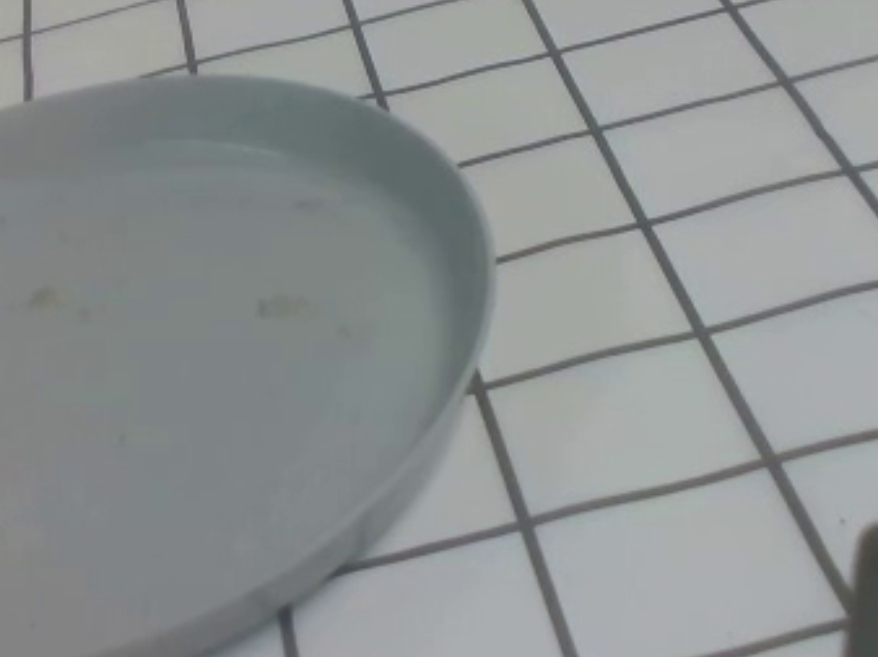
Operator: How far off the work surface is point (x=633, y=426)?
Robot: approximately 0.0 centimeters
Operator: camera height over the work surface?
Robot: approximately 23.2 centimeters
